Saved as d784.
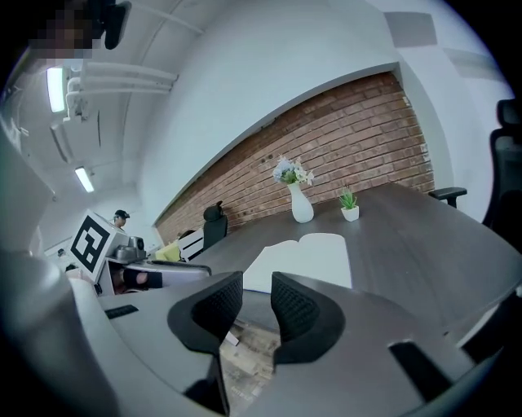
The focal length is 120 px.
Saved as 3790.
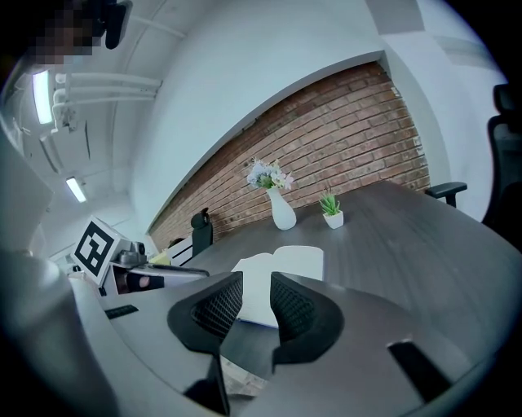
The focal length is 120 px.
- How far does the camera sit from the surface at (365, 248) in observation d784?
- 243 mm
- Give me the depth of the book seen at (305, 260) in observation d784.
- 307 mm
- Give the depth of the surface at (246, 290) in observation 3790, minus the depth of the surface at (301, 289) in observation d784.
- 198 mm
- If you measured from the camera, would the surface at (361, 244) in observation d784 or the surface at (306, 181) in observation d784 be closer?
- The surface at (361, 244) in observation d784
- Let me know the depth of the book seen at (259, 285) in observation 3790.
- 270 mm
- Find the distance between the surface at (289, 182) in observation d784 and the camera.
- 560 mm
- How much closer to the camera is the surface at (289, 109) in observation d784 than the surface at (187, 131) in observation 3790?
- 248 mm
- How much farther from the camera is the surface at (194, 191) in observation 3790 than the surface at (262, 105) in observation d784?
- 633 mm
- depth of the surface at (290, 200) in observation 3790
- 835 mm
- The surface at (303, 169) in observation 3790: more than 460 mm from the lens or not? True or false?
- True
